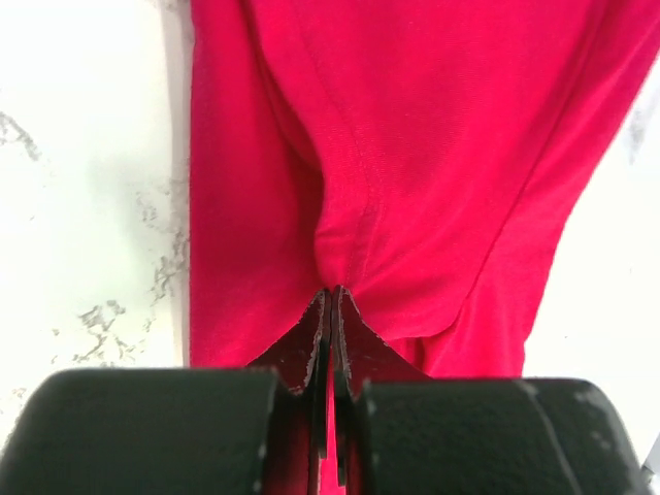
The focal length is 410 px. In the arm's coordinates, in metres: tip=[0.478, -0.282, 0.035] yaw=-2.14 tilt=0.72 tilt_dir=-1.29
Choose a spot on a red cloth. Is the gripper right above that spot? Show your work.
Red cloth: at (397, 150)
Spot straight below the gripper: (316, 287)
Error right in the image ≈ 0.035 m
Error up in the image ≈ 0.051 m
Image right, in the arm's axes = (cos(yaw), sin(yaw)) = (cos(-2.14), sin(-2.14)) = (-0.539, -0.842)
Image up, in the arm's axes = (-sin(yaw), cos(yaw)) = (0.842, -0.539)
Move = error right × image right + error up × image up = 0.035 × (-0.539, -0.842) + 0.051 × (0.842, -0.539) = (0.024, -0.057) m
Target = tip + move = (0.478, -0.282) + (0.024, -0.057) = (0.502, -0.339) m
Length of the move = √(0.024² + (-0.057)²) = 0.062 m
Lined up (within 0.02 m)? 0.062 ≥ 0.02, so no
